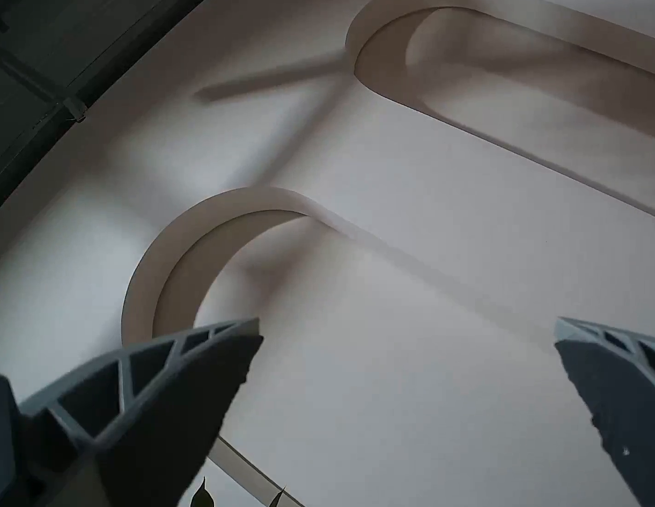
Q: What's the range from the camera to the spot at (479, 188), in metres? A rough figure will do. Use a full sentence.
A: The distance between the lens and the spot at (479, 188) is 1.4 meters.
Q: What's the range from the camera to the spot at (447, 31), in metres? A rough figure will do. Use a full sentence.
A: The distance between the lens and the spot at (447, 31) is 1.9 meters.
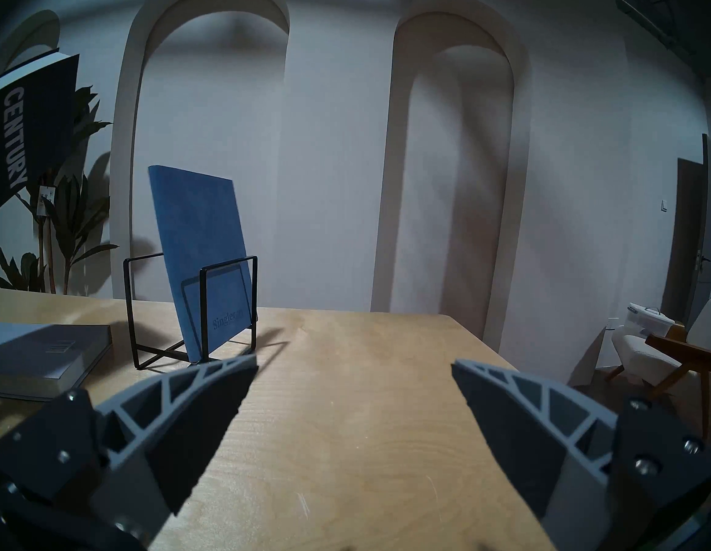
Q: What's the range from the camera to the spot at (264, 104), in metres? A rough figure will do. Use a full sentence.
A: The distance between the lens and the spot at (264, 104) is 1.4 meters.
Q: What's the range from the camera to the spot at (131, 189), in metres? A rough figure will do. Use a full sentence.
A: The distance between the lens and the spot at (131, 189) is 1.4 meters.
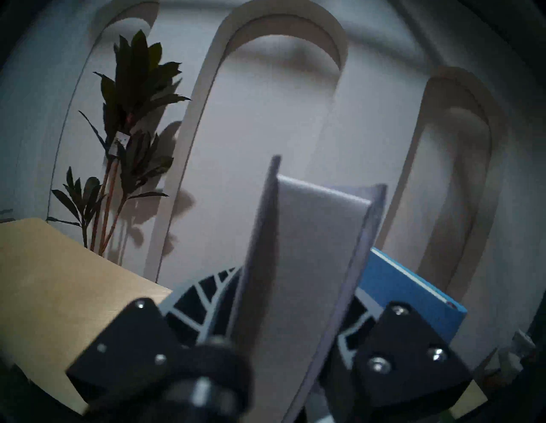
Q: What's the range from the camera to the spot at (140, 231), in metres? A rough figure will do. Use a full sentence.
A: The distance between the lens and the spot at (140, 231) is 1.2 meters.
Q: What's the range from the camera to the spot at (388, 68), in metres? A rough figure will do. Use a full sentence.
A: The distance between the lens and the spot at (388, 68) is 1.1 meters.
